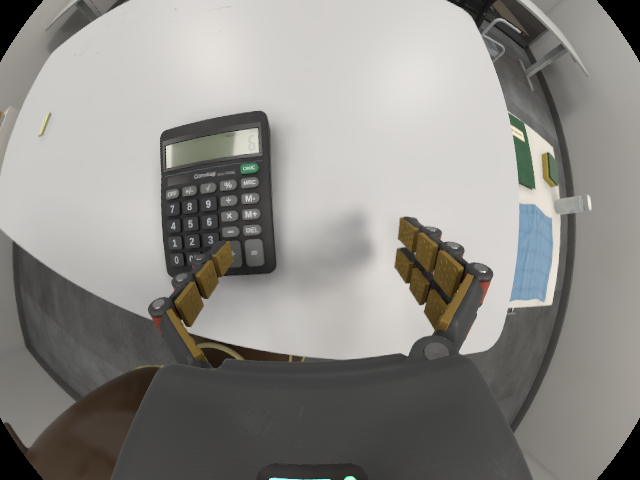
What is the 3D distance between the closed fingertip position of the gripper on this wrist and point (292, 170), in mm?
87

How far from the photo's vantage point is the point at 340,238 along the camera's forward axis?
8.32 inches

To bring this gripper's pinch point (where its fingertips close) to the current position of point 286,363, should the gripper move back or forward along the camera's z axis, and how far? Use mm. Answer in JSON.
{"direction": "back", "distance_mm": 116}

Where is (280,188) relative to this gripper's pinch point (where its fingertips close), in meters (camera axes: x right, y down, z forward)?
(-0.034, -0.055, 0.039)

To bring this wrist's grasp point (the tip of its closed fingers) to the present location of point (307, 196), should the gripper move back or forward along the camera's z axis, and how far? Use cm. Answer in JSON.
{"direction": "forward", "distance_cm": 4.0}

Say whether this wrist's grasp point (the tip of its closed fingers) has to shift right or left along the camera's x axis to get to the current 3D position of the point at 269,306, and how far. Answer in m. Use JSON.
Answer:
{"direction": "left", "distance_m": 0.045}

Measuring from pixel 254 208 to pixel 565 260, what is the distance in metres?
2.540

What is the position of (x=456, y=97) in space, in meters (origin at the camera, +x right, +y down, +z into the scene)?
(0.195, -0.203, 0.226)

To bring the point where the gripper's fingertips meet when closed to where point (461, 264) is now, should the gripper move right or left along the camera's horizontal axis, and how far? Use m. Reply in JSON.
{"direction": "right", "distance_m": 0.076}

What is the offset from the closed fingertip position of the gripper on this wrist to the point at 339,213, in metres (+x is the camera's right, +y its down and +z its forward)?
(0.024, -0.031, 0.043)

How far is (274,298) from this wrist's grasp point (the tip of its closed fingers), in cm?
7.5

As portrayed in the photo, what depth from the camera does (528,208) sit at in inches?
15.23

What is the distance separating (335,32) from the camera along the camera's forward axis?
214mm

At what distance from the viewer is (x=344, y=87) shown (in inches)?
8.40

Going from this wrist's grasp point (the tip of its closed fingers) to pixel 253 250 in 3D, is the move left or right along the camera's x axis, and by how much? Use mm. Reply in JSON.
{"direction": "left", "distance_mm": 54}

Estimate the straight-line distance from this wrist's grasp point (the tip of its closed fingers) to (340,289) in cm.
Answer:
6.5

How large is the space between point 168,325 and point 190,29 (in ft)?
1.399

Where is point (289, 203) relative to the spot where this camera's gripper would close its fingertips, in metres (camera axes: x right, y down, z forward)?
(-0.025, -0.040, 0.039)

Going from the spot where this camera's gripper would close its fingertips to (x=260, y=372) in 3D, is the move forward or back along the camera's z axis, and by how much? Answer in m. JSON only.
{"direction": "back", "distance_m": 0.120}

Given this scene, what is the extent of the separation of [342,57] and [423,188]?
0.196 meters
